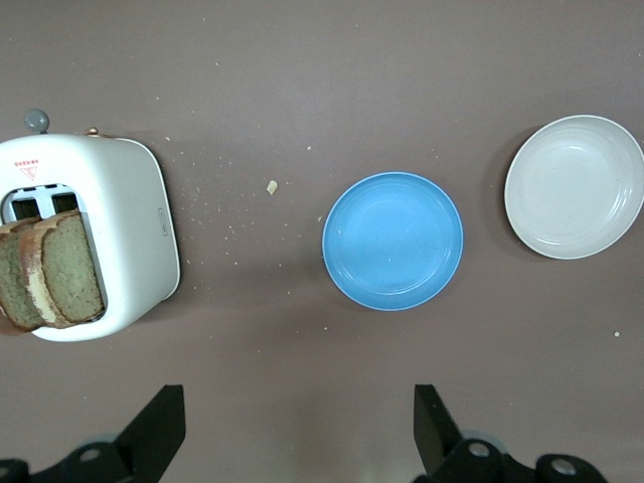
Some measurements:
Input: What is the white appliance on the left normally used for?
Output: It is used for toasting slices of bread.
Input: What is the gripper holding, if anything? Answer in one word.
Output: Nothing
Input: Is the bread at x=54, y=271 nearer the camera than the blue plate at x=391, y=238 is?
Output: yes
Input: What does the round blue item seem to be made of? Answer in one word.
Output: Plastic
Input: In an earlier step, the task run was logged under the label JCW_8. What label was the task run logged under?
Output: The task run was logged under the label JCW_8.
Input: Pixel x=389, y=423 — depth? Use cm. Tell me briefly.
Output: The camera is 63 centimeters from pixel x=389, y=423.
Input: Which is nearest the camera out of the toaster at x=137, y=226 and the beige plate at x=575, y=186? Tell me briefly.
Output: The toaster sits closer.
